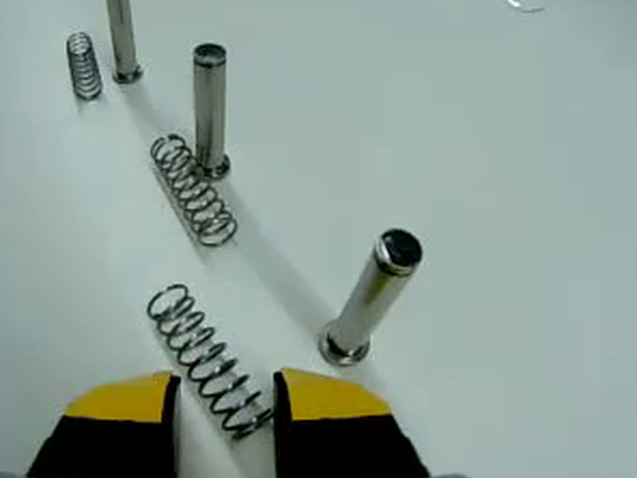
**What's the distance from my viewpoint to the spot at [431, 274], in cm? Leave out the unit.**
17

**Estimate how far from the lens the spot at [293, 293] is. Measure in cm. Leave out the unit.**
16

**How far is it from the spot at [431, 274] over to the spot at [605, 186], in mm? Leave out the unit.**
141

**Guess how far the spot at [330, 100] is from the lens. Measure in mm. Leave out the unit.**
227

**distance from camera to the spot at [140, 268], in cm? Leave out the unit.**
15

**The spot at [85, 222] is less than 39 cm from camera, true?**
Yep.

